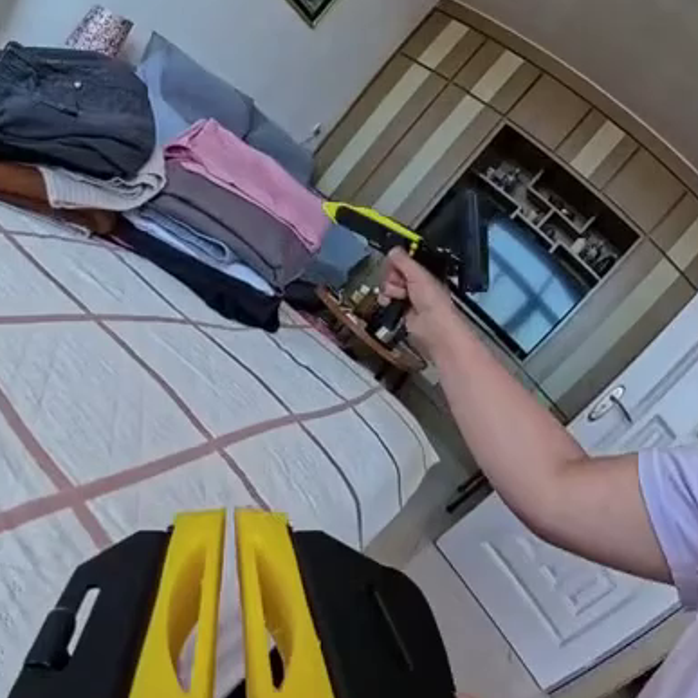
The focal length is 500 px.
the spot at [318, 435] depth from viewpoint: 68.1 centimetres
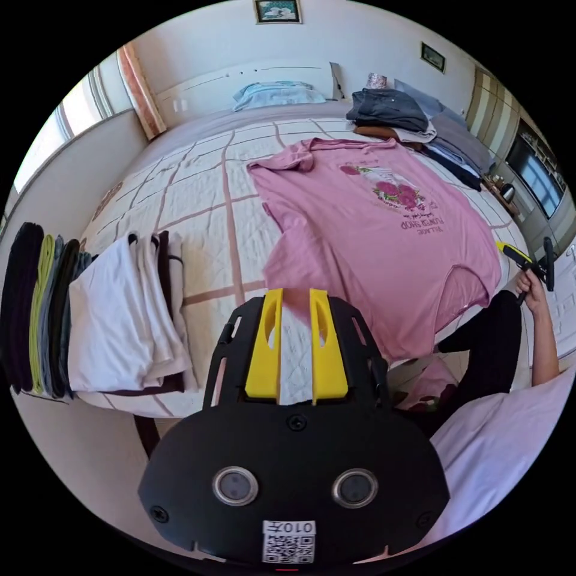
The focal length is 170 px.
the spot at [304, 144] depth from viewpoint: 39.5 centimetres
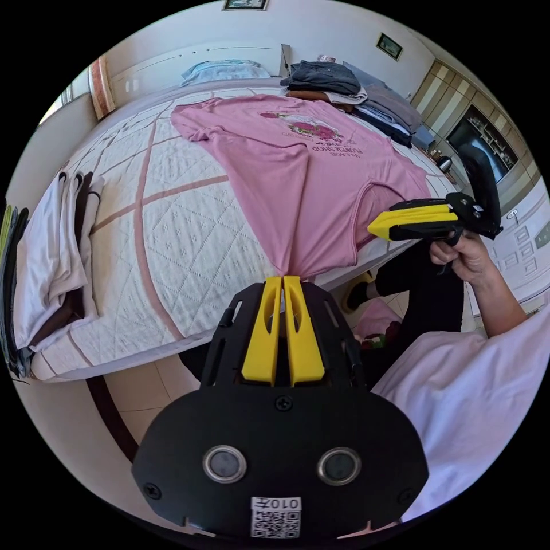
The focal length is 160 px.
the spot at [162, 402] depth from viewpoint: 51.8 centimetres
